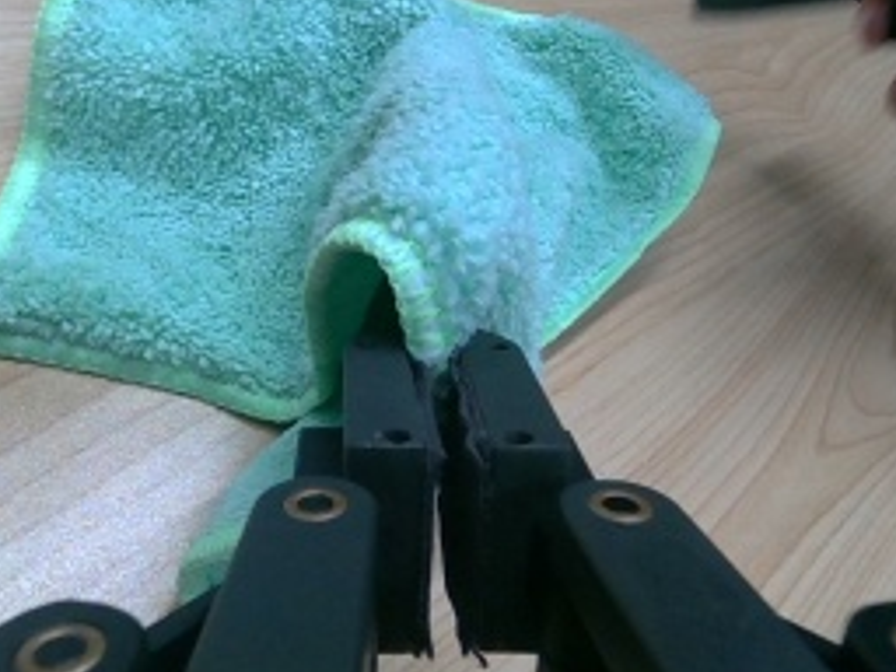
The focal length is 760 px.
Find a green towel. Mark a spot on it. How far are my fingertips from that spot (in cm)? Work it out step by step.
Where the fingertips would meet: pixel (408, 369), depth ≈ 10.8 cm
Green towel: pixel (309, 141), depth ≈ 18.6 cm
Forward = object depth − fingertip depth = 18.6 − 10.8 = 7.8 cm
Right of the fingertips ≈ -2.1 cm
Down from the fingertips ≈ -5.9 cm
Distance = √(forward² + right² + down²) = √(7.8² + (-2.1)² + (-5.9)²) = 10.0 cm
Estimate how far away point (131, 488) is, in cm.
14.0
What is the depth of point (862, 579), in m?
0.196
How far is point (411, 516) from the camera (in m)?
0.084
